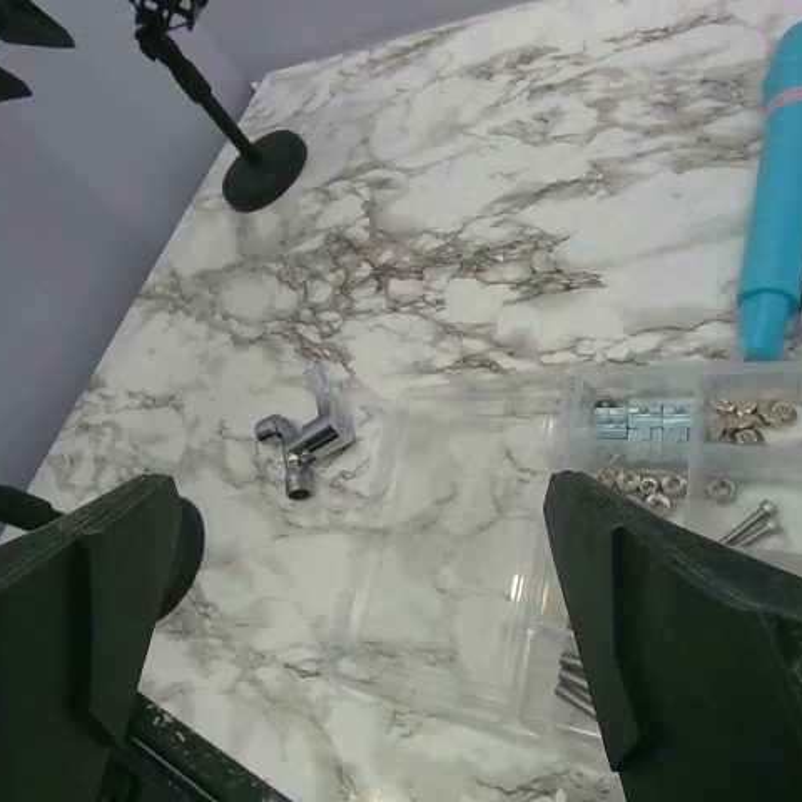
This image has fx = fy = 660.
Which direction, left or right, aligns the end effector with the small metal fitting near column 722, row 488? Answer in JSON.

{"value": "right"}

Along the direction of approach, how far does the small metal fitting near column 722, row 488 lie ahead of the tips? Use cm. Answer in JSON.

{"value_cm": 10.7}

